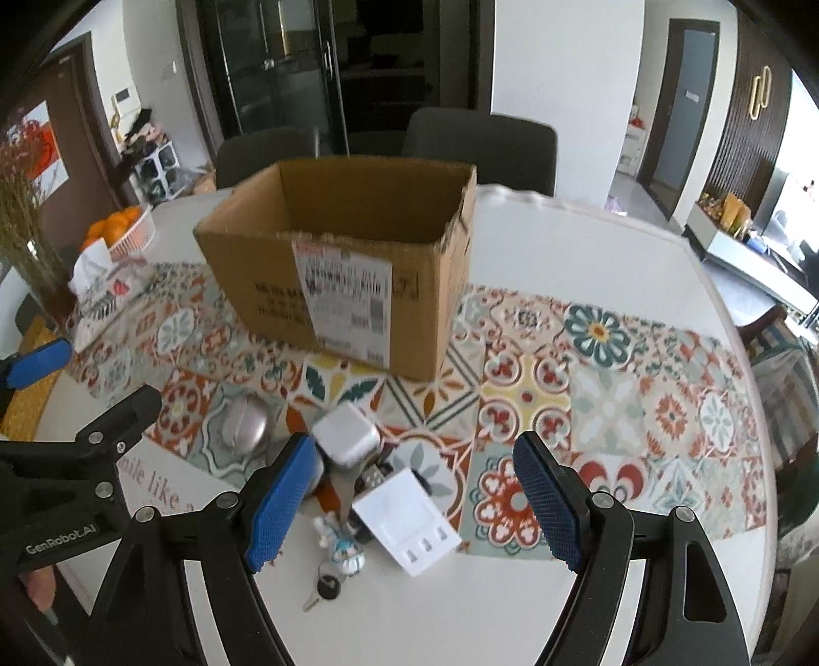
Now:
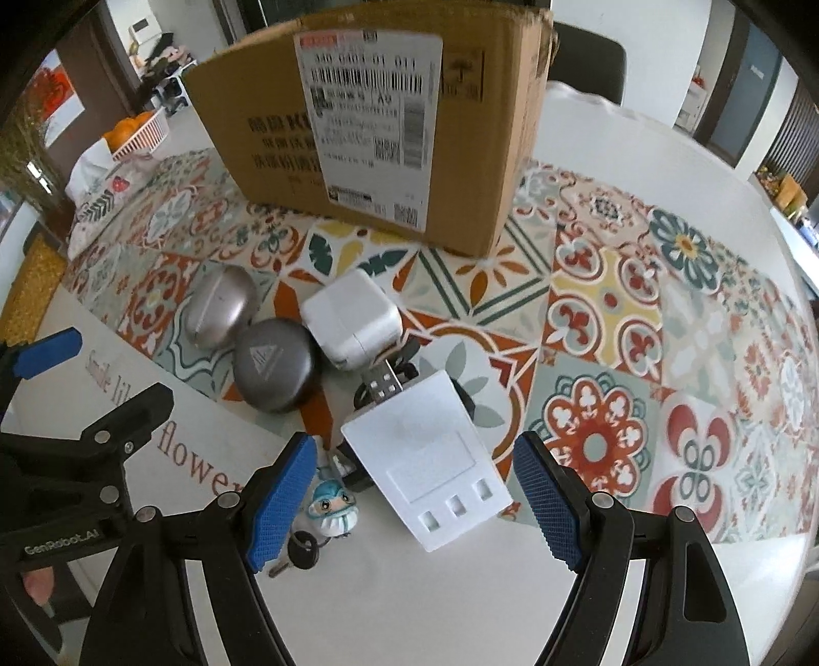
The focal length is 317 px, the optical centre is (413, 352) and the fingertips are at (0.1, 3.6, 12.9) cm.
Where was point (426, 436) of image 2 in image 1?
[402, 503]
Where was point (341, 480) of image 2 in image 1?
[353, 537]
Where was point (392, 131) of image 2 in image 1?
[362, 312]
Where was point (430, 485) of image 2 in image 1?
[408, 533]
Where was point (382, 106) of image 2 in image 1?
[355, 297]
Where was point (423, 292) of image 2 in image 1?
[391, 410]
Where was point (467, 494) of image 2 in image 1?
[431, 537]
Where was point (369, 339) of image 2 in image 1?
[360, 449]
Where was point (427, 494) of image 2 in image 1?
[407, 538]
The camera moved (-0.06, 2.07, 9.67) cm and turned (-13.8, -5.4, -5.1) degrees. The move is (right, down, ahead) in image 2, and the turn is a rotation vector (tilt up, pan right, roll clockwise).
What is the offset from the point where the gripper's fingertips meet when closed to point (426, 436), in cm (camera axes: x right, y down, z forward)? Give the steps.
In image 1: (402, 503)
Lens distortion: too large to triangulate
Depth ~ 12.7 cm
Right of the camera = (x - centre x) * depth / focal length = (426 - 413) * 12.7 / 317 = 0.5 cm
Down from the camera = (y - centre y) * depth / focal length = (436 - 352) * 12.7 / 317 = 3.4 cm
From the fingertips = (right, down, depth) - fingertips = (0.5, 3.4, 12.7) - (0.1, 3.6, 12.9) = (0.4, -0.2, -0.2) cm
If I closed now, would that point be between the fingertips? yes
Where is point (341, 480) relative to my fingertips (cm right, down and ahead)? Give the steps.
In image 1: (353, 537)
Lens distortion: too large to triangulate
Depth ~ 13.6 cm
Right of the camera ~ -3.4 cm
Down from the camera ~ 5.9 cm
From the fingertips = (right, down, depth) - fingertips = (-3.4, 5.9, 13.6) - (0.1, 3.6, 12.9) = (-3.5, 2.3, 0.7) cm
If I closed now, would that point be between the fingertips? no
